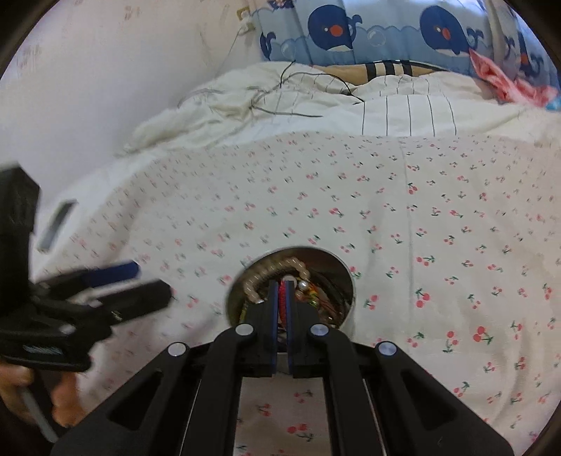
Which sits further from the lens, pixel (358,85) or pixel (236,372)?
pixel (358,85)
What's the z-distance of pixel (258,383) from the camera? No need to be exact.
approximately 14 centimetres
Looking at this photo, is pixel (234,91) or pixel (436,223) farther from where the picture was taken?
pixel (234,91)
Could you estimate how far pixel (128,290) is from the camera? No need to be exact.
approximately 9 centimetres
